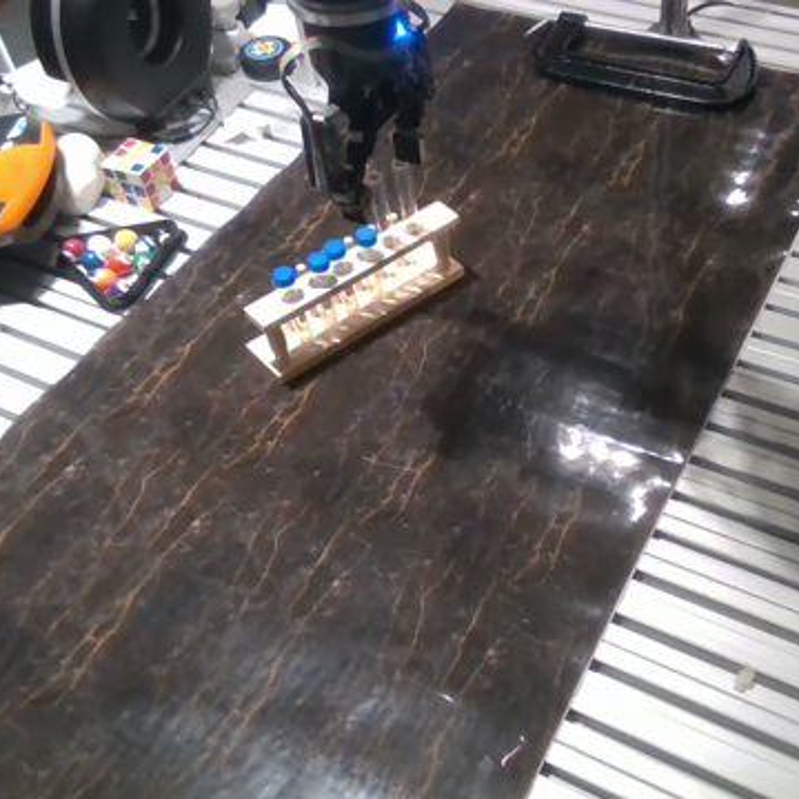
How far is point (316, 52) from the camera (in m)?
0.72
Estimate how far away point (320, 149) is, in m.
0.74
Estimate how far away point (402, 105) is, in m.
0.80
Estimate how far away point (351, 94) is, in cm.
73.6
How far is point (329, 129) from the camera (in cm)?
72.2
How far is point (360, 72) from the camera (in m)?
0.72
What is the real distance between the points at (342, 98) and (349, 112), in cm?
1.0
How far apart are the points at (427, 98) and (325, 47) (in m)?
0.14
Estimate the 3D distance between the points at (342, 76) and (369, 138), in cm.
5.4
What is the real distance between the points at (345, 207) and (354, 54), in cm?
12.4
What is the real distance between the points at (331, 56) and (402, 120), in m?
0.13
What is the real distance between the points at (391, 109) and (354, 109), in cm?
5.3
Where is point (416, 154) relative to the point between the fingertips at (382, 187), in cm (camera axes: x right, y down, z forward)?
2.6, -3.1, 1.7
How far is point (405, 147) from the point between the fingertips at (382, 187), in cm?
4.4
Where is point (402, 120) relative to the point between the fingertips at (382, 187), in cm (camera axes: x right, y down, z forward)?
1.7, -5.4, -0.1
